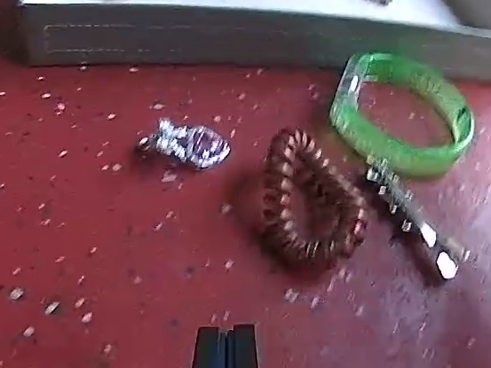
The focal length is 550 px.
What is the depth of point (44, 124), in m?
0.237
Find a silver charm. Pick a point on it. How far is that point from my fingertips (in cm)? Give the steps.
Where the fingertips would meet: at (229, 344), depth ~ 13.1 cm
Silver charm: at (196, 144), depth ~ 22.9 cm
Forward = object depth - fingertip depth = 22.9 - 13.1 = 9.8 cm
Right of the fingertips ~ -1.4 cm
Down from the fingertips ~ -5.9 cm
Distance = sqrt(forward**2 + right**2 + down**2) = sqrt(9.8**2 + (-1.4)**2 + (-5.9)**2) = 11.5 cm
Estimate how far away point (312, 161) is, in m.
0.231
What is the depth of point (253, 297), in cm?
19.7
